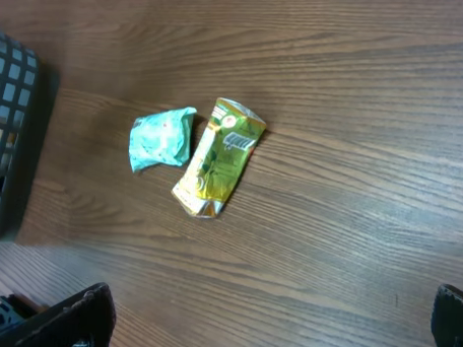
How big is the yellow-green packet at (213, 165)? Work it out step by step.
True span ≈ 13.5 cm
Opposite edges: (188, 213), (244, 107)
Span in pixels = √((244 − 188)² + (213 − 107)²) = 120 px
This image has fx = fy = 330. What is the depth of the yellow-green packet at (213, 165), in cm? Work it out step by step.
Distance from the camera = focal length × true span ÷ span in pixels = 330 × 13.5 ÷ 120 = 37.1 cm
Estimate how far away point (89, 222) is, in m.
0.508
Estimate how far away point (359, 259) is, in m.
0.333
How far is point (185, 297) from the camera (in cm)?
41.4
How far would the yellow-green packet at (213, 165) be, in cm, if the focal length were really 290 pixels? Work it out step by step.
Distance from the camera = focal length × true span ÷ span in pixels = 290 × 13.5 ÷ 120 = 32.6 cm
